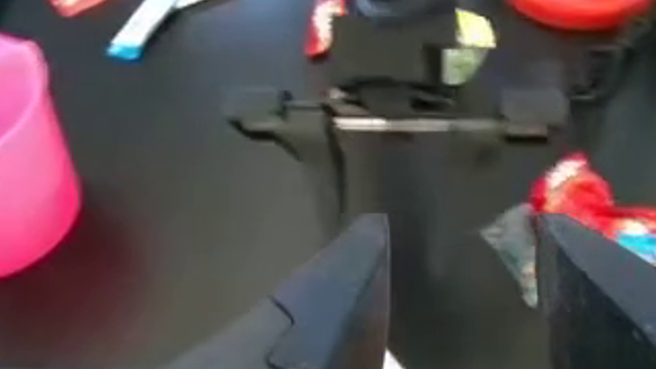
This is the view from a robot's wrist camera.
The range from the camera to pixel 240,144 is 0.55 m.
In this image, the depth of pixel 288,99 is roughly 0.37 m.
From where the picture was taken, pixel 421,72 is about 0.34 m away.
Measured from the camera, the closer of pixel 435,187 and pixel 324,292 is pixel 324,292.
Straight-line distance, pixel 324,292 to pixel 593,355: 0.03 m.
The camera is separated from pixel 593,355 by 0.08 m.
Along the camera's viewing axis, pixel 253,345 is 0.07 m out.
